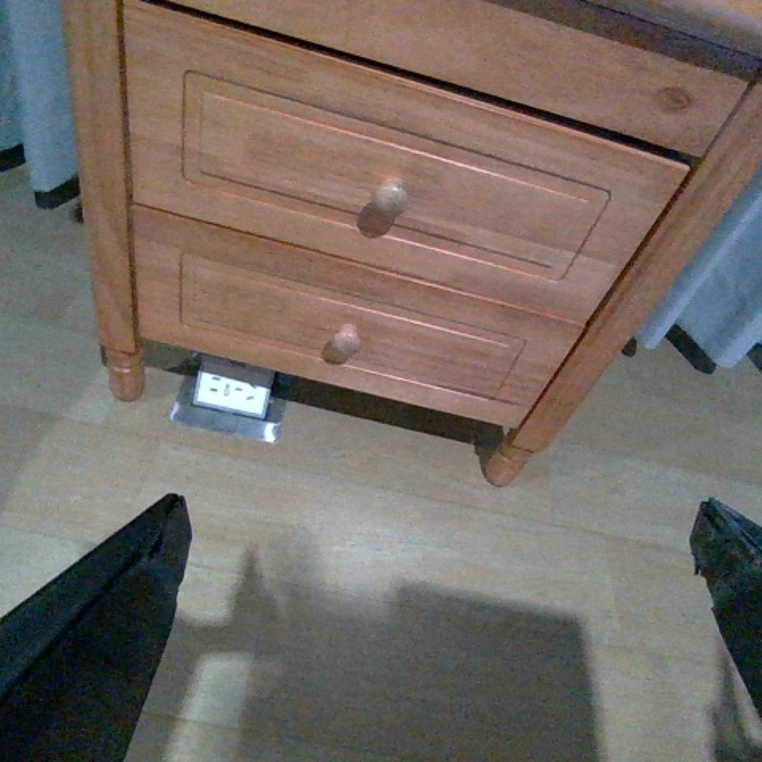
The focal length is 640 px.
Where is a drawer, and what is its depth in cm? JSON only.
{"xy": [235, 294], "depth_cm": 52.3}
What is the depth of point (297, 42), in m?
0.382
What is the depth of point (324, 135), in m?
0.411
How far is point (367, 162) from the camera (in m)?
0.421
